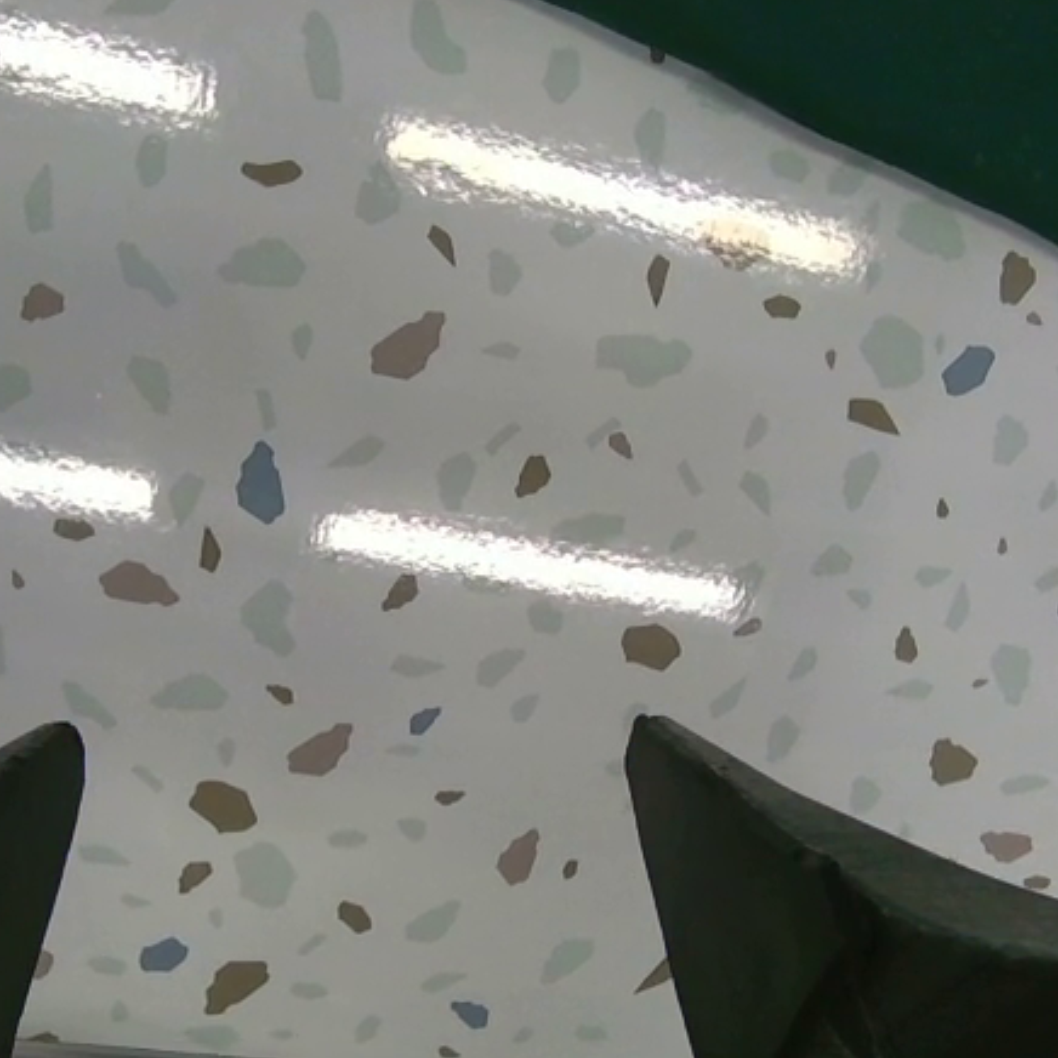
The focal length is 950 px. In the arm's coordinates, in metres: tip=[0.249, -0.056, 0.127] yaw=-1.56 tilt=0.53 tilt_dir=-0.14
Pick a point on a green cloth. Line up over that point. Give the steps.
Green cloth: pixel (1020, 95)
Spot straight below the gripper: (334, 530)
Error right in the image ≈ 0.173 m
Error up in the image ≈ 0.113 m
Image right, in the arm's axes = (cos(yaw), sin(yaw)) = (cos(-1.56), sin(-1.56)) = (0.011, -1.000)
Image up, in the arm's axes = (-sin(yaw), cos(yaw)) = (1.000, 0.011)
Move = error right * image right + error up * image up = 0.173 * (0.011, -1.000) + 0.113 * (1.000, 0.011) = (0.115, -0.172) m
Target = tip + move = (0.249, -0.056) + (0.115, -0.172) = (0.364, -0.228) m
Length of the move = sqrt(0.115^2 + (-0.172)^2) = 0.207 m
Already lined up (within 0.02 m)? 0.207 >= 0.02, so no
